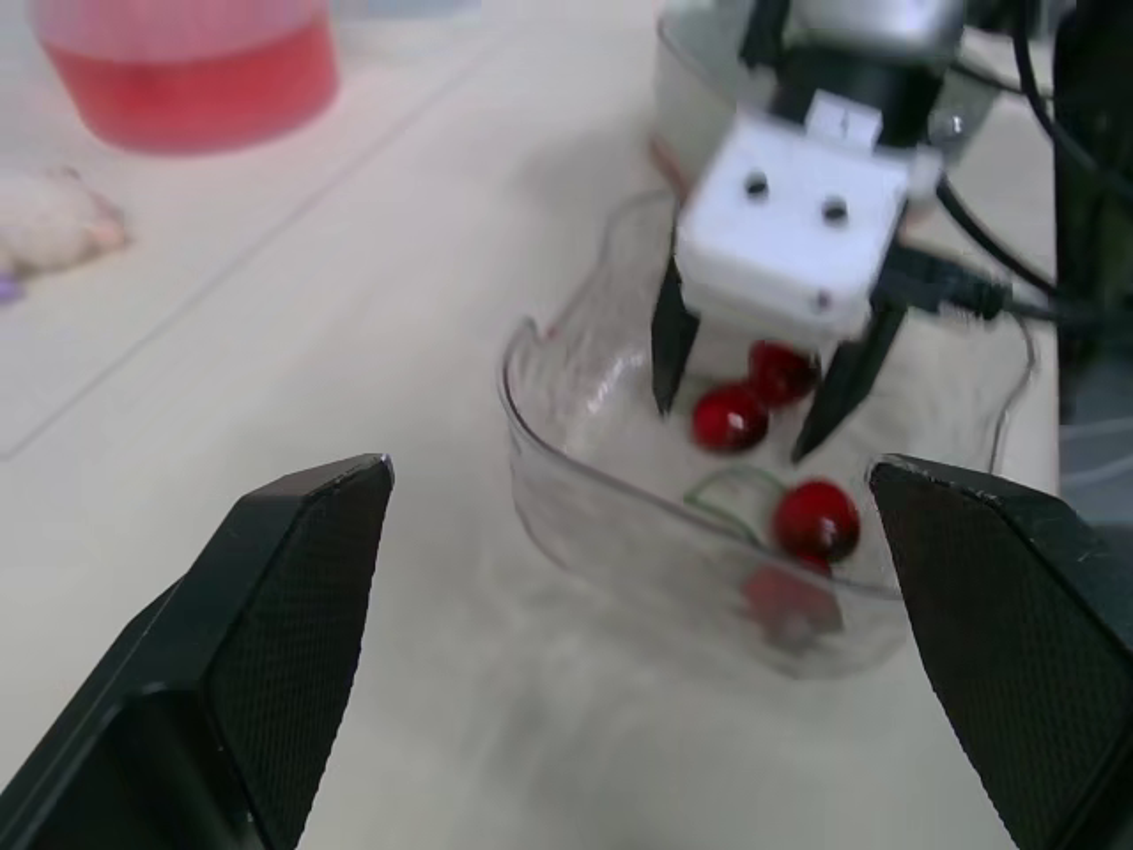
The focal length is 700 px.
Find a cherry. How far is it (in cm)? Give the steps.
Location: (730, 417)
Opposite edges: (693, 417), (767, 417)
Span in pixels = 767 − 693 = 74 px
Real span ≈ 2.9 cm
Distance = focal length × real span ÷ span in pixels = 700 × 2.9 ÷ 74 = 27.4 cm
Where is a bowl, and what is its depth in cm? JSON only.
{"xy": [576, 390], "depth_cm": 29.9}
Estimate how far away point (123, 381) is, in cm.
29.7
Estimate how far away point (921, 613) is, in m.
0.087
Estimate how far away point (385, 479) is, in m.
0.097
